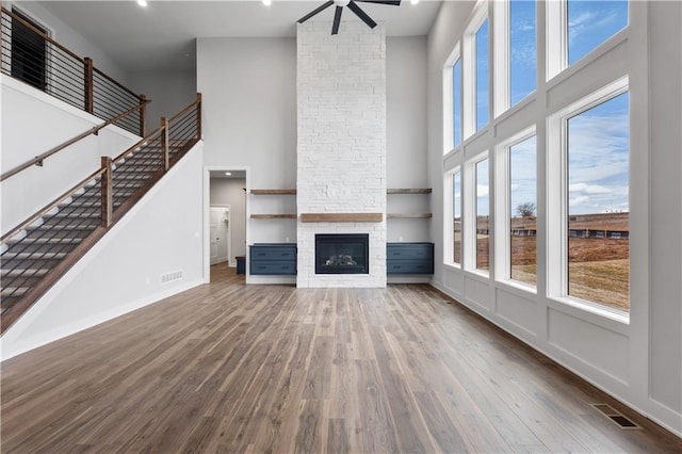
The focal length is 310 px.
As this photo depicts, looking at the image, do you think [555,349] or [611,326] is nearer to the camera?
[611,326]

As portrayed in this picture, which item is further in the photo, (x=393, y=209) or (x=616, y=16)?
(x=393, y=209)

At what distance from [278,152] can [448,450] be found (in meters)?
6.32

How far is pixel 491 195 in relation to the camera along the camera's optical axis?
3887 millimetres

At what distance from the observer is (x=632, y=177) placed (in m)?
1.98

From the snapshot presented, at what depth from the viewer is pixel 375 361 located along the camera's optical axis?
2701mm

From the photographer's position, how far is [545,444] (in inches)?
64.5

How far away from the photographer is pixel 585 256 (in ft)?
8.57

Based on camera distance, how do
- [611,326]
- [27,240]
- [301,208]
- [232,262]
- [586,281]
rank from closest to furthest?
1. [611,326]
2. [586,281]
3. [27,240]
4. [301,208]
5. [232,262]

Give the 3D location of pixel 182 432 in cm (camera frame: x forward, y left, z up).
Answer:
(175, 89, -115)

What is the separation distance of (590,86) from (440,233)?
3873 millimetres

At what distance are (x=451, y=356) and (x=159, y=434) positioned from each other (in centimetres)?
227

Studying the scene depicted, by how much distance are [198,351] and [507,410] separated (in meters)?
2.58

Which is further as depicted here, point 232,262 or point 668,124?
point 232,262

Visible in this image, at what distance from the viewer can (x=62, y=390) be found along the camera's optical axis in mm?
2232

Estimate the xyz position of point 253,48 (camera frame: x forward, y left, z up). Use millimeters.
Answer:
(6961, 1966, 3992)

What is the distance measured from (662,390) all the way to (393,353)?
5.77ft

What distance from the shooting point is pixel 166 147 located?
559cm

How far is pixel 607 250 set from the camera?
236cm

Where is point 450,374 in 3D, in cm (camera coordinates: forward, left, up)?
(245, -86, -116)

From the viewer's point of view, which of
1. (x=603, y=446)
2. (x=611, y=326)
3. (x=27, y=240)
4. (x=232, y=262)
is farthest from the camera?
(x=232, y=262)

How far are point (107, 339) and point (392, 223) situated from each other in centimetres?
522

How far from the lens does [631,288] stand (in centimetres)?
198
